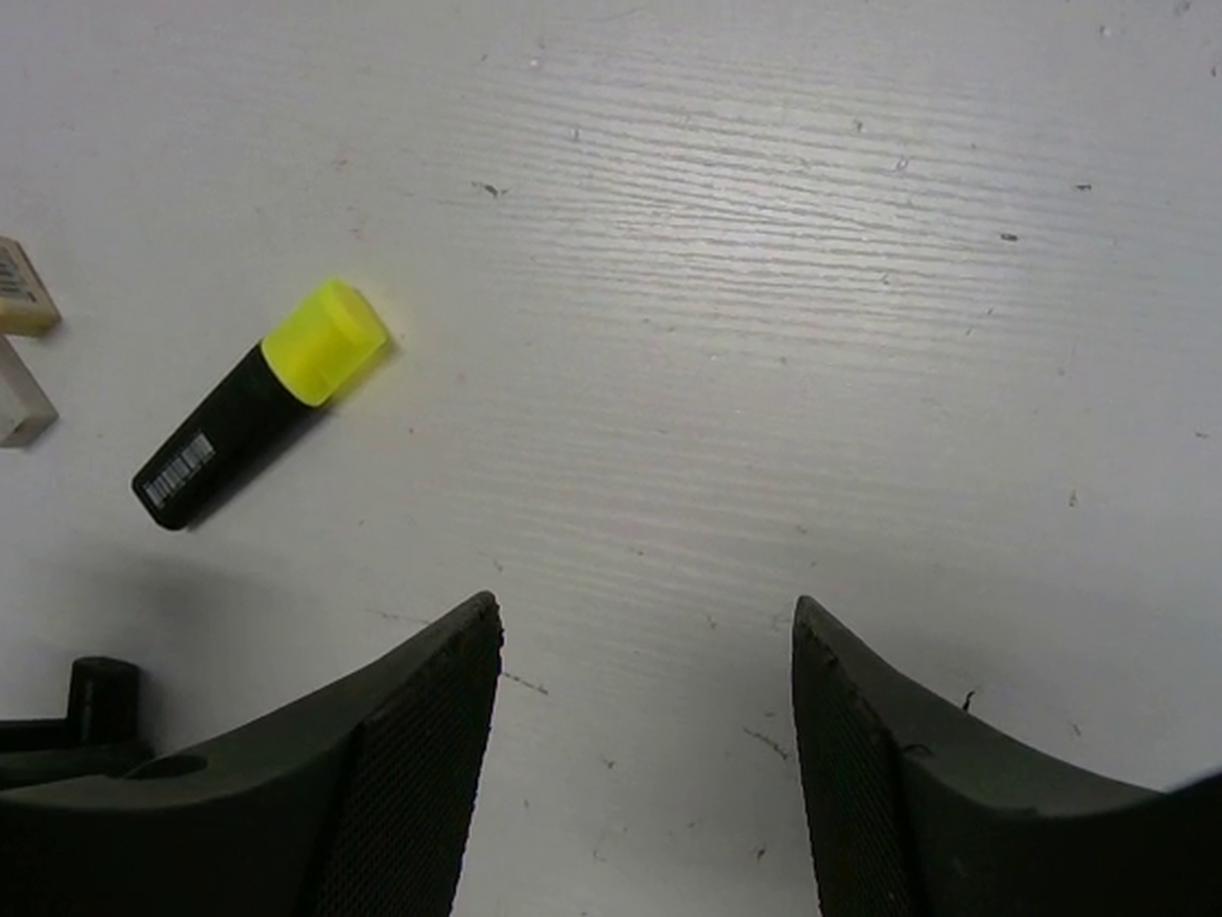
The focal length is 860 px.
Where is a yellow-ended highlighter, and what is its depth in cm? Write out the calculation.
Position in the image: (332, 337)
Opposite edges: (227, 375), (286, 439)
Size in the image = √((286 - 227)² + (439 - 375)²) = 87 px
True size ≈ 2.6 cm
Depth = focal length × true size / size in the image = 860 × 2.6 / 87 = 25.7 cm
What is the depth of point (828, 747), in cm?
11.1
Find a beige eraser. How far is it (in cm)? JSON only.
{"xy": [16, 304], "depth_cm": 28.1}
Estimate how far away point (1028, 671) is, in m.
0.24
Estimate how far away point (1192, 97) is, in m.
0.22
